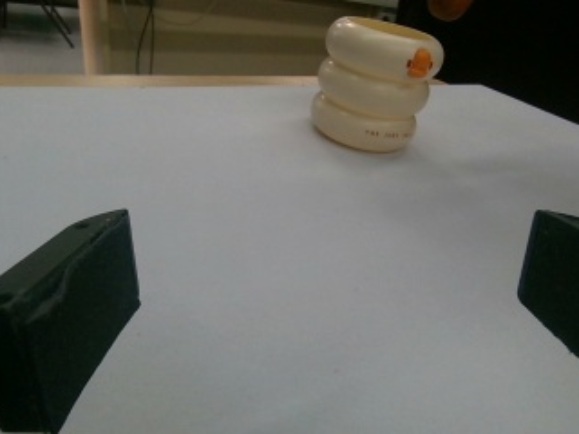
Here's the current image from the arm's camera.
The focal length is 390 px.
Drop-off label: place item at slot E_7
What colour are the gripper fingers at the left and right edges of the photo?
The gripper fingers are a very dark green, close to black.
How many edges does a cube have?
Twelve edges
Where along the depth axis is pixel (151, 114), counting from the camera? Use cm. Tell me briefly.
34.7 centimeters or so.
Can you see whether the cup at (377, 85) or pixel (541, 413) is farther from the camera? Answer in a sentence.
It would be the cup at (377, 85).
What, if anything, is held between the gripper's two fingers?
The gripper is not holding anything.
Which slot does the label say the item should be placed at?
Slot E_7
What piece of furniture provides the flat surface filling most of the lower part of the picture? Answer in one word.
Table
